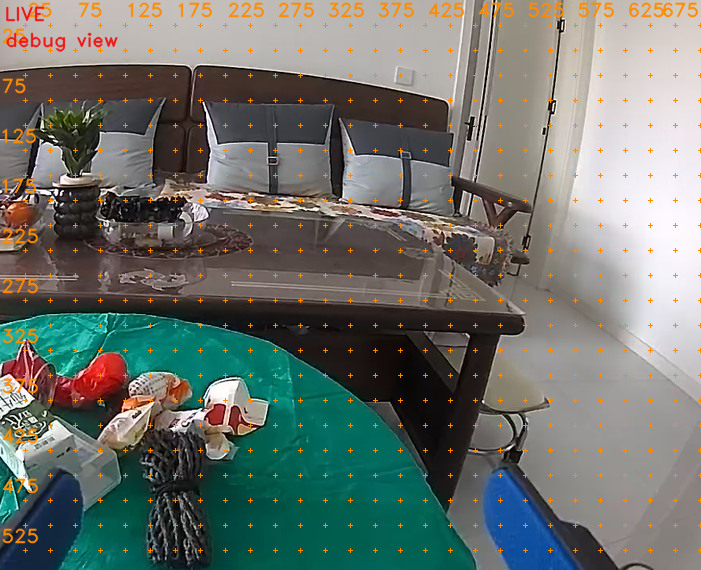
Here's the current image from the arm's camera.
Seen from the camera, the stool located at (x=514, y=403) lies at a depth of 1.1m.
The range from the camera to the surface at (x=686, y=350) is 2.0m.
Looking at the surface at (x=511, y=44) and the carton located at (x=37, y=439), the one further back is the surface at (x=511, y=44).
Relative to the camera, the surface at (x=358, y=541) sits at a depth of 0.3m.
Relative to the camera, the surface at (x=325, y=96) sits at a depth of 2.2m.
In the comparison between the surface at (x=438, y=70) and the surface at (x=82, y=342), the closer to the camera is the surface at (x=82, y=342).
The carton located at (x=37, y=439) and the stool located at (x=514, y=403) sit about 1.1m from each other.
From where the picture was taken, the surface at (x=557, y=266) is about 2.9m away.
